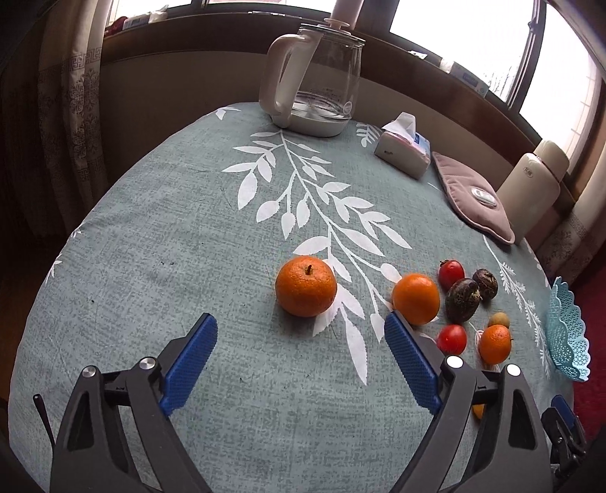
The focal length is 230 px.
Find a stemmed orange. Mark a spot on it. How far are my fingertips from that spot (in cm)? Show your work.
Where the fingertips would meet: at (300, 311), depth ≈ 13.1 cm
Stemmed orange: at (306, 286), depth ≈ 13.5 cm
Ahead = object depth − fingertip depth = 13.5 − 13.1 = 0.4 cm
Right of the fingertips ≈ 0.3 cm
Down from the fingertips ≈ -1.4 cm
Distance = √(ahead² + right² + down²) = √(0.4² + 0.3² + (-1.4)²) = 1.5 cm
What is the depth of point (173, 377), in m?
0.063
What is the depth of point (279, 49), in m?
0.214
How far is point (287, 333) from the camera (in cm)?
14.2
